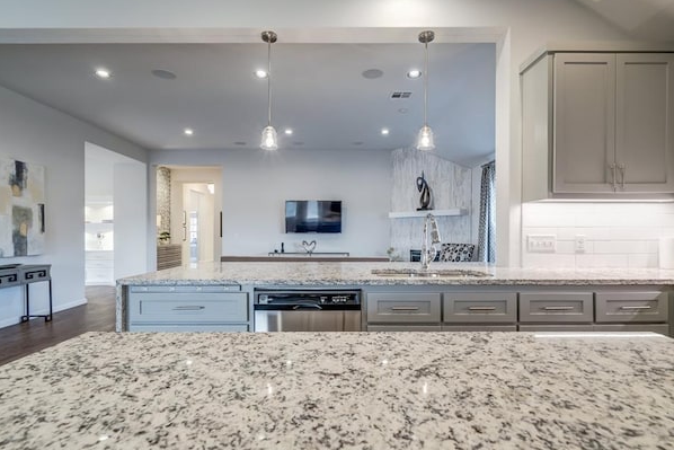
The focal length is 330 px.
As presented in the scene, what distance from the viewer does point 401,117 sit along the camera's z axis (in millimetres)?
4847

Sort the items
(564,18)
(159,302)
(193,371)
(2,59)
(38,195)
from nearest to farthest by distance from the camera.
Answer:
(193,371) → (159,302) → (564,18) → (2,59) → (38,195)

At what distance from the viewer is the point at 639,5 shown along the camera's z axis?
6.91ft

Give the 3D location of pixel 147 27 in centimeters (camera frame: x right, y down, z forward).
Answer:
(-133, -138, 237)

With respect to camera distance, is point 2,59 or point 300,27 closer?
point 300,27

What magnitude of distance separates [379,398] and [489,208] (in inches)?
195

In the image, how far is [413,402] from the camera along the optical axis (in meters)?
0.52

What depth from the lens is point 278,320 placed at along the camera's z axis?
1.89 meters

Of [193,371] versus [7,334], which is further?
[7,334]

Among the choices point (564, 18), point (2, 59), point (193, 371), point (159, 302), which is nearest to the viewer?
point (193, 371)

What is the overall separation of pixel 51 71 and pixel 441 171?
5511 mm

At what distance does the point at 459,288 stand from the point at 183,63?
327 cm

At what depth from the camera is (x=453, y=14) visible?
7.72 ft

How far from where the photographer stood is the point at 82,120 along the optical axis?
516 cm

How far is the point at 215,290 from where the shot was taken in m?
1.88

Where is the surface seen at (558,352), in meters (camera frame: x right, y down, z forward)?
(0.50, 0.29, 0.74)

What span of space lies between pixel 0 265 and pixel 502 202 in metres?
5.35

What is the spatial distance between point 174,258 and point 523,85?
8.45m

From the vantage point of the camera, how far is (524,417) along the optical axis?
0.47 m

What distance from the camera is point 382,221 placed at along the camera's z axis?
6.96 meters

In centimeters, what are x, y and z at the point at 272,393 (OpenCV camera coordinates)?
(-11, 29, 56)

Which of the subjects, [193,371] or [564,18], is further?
[564,18]

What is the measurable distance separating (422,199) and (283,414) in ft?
19.5
